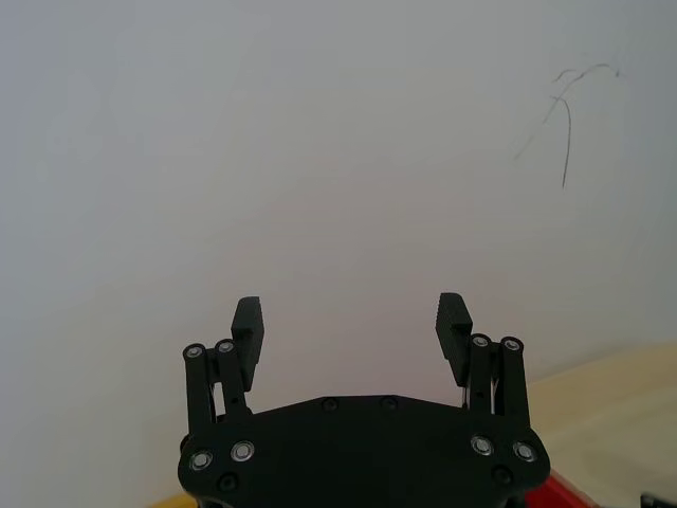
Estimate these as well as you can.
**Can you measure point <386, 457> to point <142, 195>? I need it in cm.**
They're about 33.2 cm apart.

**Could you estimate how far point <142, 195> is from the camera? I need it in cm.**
It's 36.1 cm away.

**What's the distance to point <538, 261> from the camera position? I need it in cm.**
52.4 cm from the camera.

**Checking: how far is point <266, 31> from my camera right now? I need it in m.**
I'd say 0.364 m.

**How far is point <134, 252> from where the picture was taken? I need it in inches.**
About 14.5 in.

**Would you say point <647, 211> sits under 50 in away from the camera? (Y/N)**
Y.

